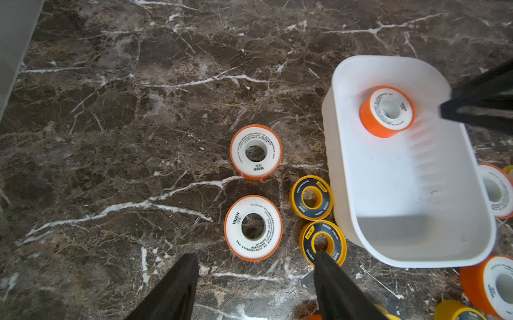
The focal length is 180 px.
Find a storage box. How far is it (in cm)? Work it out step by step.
Location: (341, 171)
Edge pixels: (395, 56), (421, 267)
Size in the image = √((421 − 395)² + (267 − 56)²) = 213 px
Real size ≈ 24.6 cm
Depth = focal length × real size ÷ size in the image = 180 × 24.6 ÷ 213 = 20.8 cm
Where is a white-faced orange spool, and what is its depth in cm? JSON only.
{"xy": [253, 228], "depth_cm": 24.1}
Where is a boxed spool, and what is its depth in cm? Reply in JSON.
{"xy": [386, 111], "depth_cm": 27.4}
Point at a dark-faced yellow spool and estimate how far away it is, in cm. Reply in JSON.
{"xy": [323, 242], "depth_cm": 24.1}
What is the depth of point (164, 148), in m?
0.262
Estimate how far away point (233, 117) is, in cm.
28.2
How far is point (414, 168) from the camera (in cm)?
27.1
